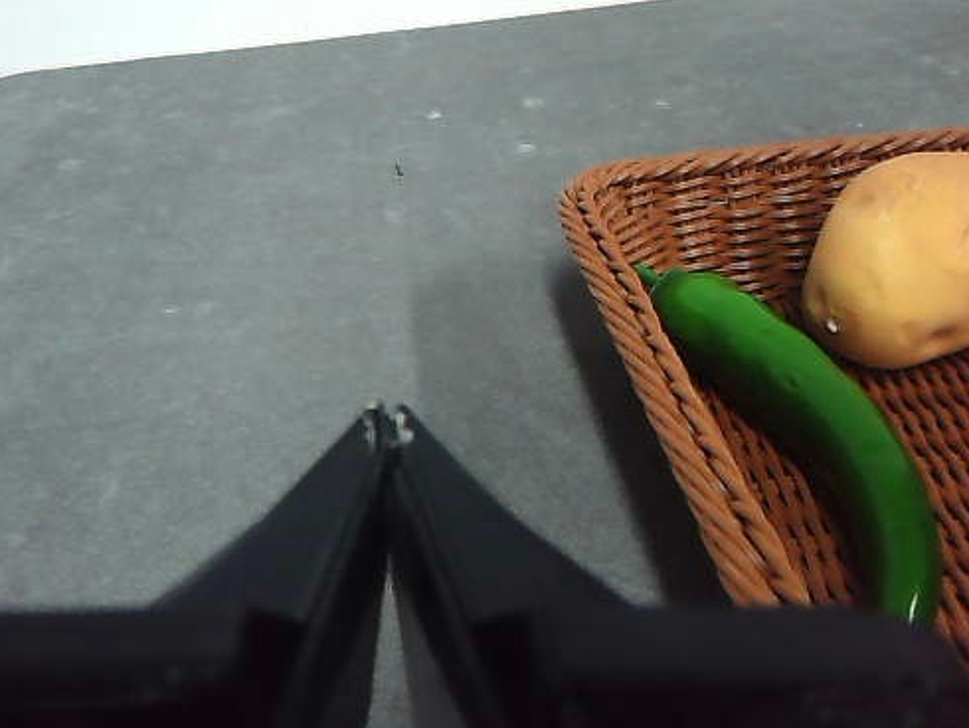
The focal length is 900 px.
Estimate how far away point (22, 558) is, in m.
0.29
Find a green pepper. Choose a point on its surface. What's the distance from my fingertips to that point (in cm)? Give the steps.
Where the fingertips would meet: at (386, 435), depth ≈ 13.3 cm
Green pepper: at (797, 420), depth ≈ 26.6 cm
Ahead = object depth - fingertip depth = 26.6 - 13.3 = 13.3 cm
Right of the fingertips ≈ 12.1 cm
Down from the fingertips ≈ 2.2 cm
Total distance = √(ahead² + right² + down²) = √(13.3² + 12.1² + 2.2²) = 18.1 cm
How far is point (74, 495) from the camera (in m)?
0.31
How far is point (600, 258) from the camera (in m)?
0.30
